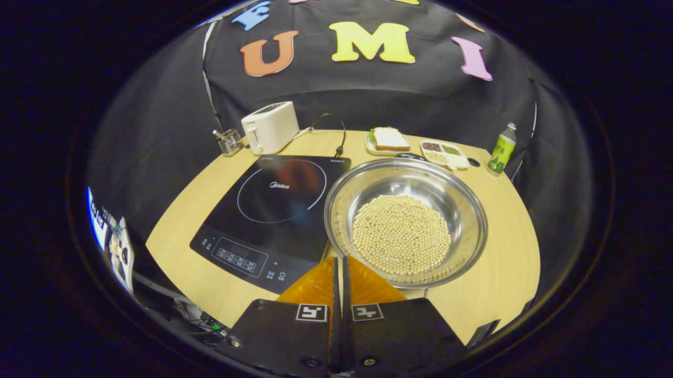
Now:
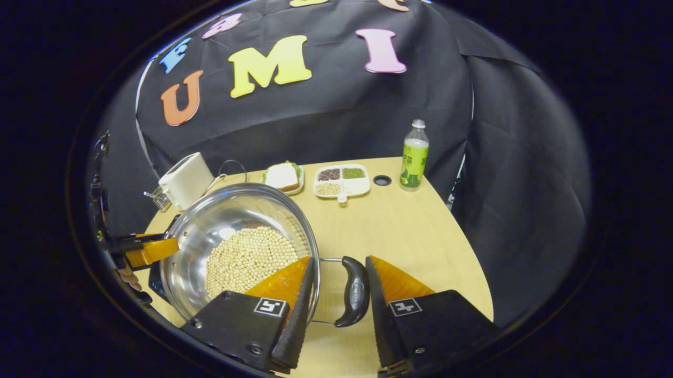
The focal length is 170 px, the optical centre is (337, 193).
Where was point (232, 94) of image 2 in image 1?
[334, 58]
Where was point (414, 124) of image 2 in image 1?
[509, 125]
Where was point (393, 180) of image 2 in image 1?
[481, 164]
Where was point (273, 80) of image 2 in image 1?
[378, 55]
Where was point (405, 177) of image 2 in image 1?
[494, 163]
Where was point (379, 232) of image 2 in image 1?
[480, 199]
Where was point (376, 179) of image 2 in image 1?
[468, 160]
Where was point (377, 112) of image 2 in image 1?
[464, 106]
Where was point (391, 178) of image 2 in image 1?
[479, 162]
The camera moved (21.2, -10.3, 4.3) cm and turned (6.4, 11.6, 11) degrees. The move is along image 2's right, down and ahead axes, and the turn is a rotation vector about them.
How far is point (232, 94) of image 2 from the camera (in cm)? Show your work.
In image 1: (334, 58)
Lens distortion: too large to triangulate
Depth ≈ 51.5 cm
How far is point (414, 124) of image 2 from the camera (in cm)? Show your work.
In image 1: (509, 125)
Lens distortion: too large to triangulate
Depth ≈ 34.2 cm
